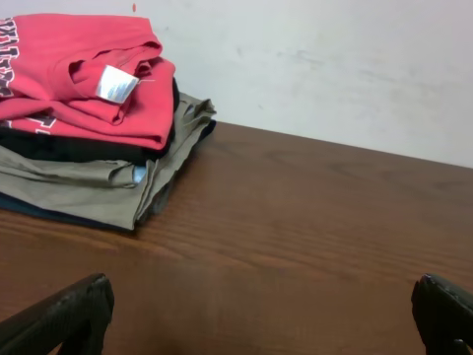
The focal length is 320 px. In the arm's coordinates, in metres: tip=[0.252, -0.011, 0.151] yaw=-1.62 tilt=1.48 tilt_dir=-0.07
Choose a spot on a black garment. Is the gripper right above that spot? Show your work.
Black garment: pixel (56, 146)
Where the gripper would land: below the image
Gap right in the image ≈ -0.203 m
Gap up in the image ≈ 0.241 m
Image right, in the arm's axes = (cos(yaw), sin(yaw)) = (cos(-1.62), sin(-1.62)) = (-0.049, -0.999)
Image up, in the arm's axes = (-sin(yaw), cos(yaw)) = (0.999, -0.049)
Move = gap right × image right + gap up × image up = -0.203 × (-0.049, -0.999) + 0.241 × (0.999, -0.049) = (0.251, 0.191) m
Target = tip + move = (0.252, -0.011) + (0.251, 0.191) = (0.503, 0.180) m
Length of the move = √(0.251² + 0.191²) = 0.315 m
Lined up (within 0.02 m)? 0.315 ≥ 0.02, so no
